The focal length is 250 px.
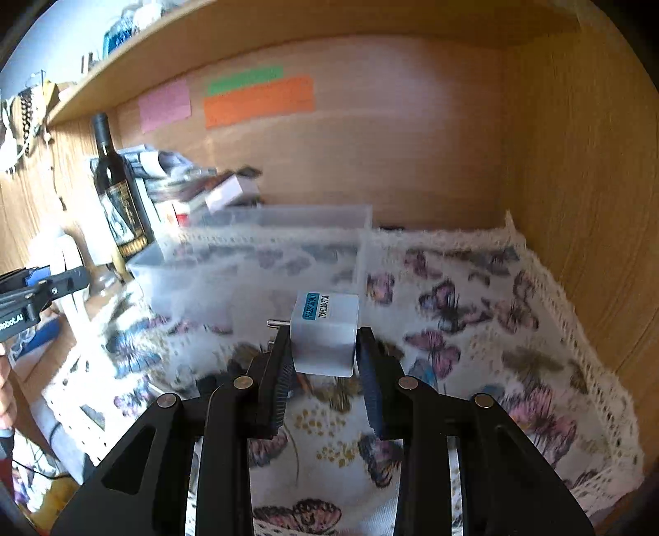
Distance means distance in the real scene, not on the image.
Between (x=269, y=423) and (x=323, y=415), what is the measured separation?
11.8 cm

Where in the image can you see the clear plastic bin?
[255,256]

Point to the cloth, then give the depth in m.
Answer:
(474, 351), 0.193 m

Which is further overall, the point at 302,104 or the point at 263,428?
the point at 302,104

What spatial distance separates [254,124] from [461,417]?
456 mm

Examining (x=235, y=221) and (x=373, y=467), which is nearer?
(x=373, y=467)

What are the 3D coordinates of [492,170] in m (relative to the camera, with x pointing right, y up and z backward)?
(0.283, 0.172, -0.332)

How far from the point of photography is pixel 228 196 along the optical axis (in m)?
0.373

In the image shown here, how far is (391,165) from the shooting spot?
1.228 feet

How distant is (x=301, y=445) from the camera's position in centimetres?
14.6

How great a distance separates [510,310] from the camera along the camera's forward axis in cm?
22.4

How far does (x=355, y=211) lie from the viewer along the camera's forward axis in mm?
299

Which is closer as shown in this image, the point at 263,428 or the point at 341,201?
the point at 263,428

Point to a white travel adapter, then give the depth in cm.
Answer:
(325, 334), 10.6 cm

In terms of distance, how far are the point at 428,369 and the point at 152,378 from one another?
9.92 inches

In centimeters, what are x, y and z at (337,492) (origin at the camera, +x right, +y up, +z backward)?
(0.8, -13.5, -11.4)

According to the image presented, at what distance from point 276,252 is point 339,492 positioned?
1.020ft

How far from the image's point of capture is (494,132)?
0.295 m

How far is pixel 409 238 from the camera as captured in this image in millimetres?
359

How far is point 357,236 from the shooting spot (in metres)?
0.375
